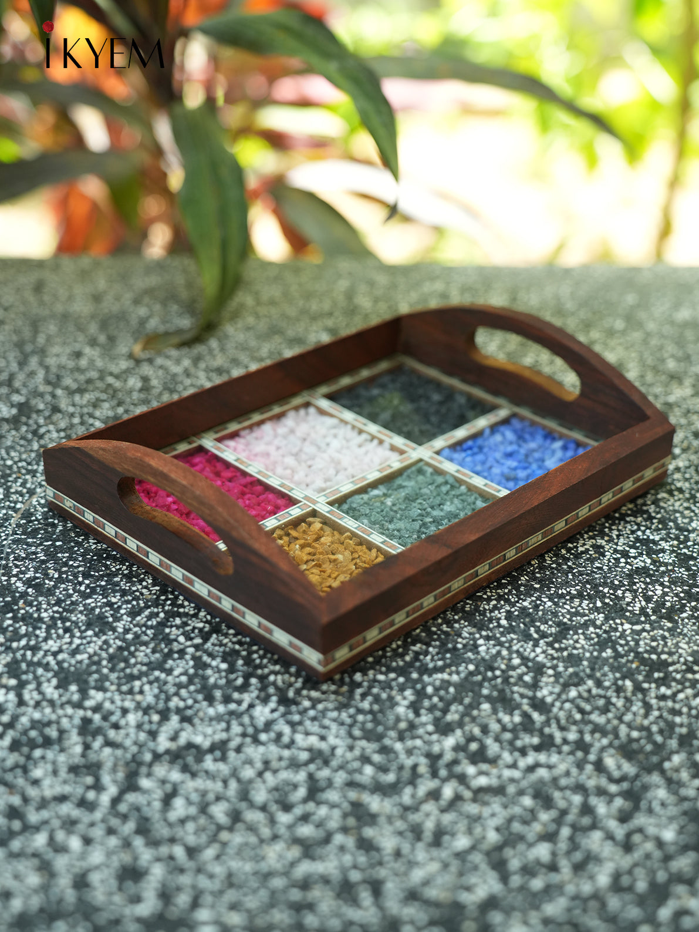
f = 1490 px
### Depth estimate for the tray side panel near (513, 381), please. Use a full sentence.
The estimated depth of the tray side panel near (513, 381) from the camera is 85.6 cm.

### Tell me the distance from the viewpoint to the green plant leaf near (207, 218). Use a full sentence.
The green plant leaf near (207, 218) sits 94.4 cm from the camera.

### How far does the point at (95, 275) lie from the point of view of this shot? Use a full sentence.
The camera is separated from the point at (95, 275) by 108.8 cm.

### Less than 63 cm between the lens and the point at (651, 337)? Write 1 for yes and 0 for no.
0

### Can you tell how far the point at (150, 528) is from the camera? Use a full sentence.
The estimated depth of the point at (150, 528) from the camera is 70.5 cm.

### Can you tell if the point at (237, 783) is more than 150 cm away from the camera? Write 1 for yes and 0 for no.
0

